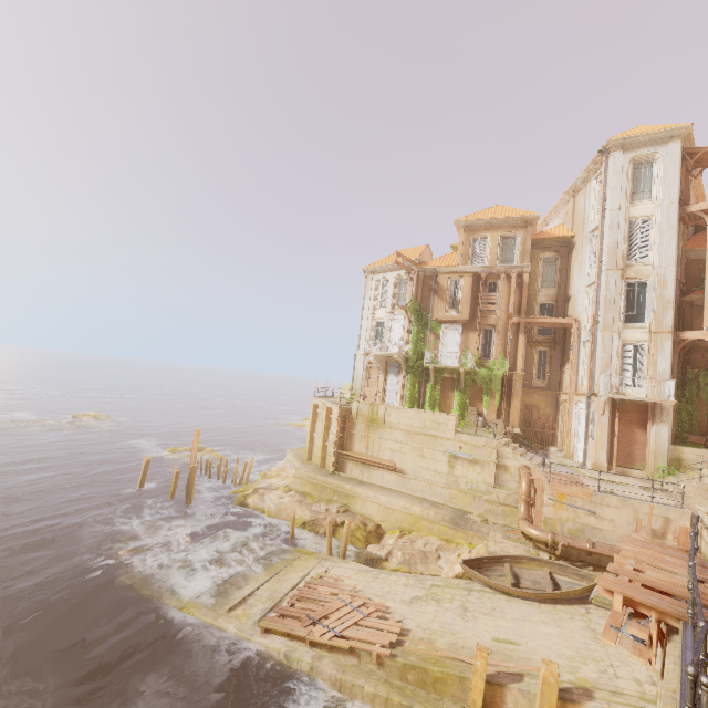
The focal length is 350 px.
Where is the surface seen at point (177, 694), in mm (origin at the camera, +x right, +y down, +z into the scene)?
(-5810, 11201, 11656)

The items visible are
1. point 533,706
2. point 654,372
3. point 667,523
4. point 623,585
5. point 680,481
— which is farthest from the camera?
point 654,372

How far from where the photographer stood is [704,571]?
295 inches

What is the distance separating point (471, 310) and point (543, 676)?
22.9 metres

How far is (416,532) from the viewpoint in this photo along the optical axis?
68.4 feet

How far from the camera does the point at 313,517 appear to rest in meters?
22.8

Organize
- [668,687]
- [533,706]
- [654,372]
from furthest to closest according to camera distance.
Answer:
[654,372], [533,706], [668,687]

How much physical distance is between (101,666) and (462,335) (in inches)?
1074

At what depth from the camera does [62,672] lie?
39.9ft

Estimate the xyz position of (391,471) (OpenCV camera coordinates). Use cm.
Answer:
(258, 820, 2464)

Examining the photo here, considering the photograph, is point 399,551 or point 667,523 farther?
point 399,551

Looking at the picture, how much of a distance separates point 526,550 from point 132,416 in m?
67.8

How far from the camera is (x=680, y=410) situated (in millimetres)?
20812

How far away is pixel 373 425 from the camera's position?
2612cm

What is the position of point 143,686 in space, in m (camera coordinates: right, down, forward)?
(-7.07, 11.16, 11.88)

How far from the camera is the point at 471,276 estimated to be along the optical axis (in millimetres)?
28609

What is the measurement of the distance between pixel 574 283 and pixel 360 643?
26547 millimetres

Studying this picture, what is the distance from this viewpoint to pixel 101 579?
1734 cm

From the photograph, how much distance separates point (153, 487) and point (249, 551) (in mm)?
15564

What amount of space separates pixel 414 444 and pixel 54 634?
19408 millimetres

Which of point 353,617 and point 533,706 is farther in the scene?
point 353,617

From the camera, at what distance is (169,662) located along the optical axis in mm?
12820
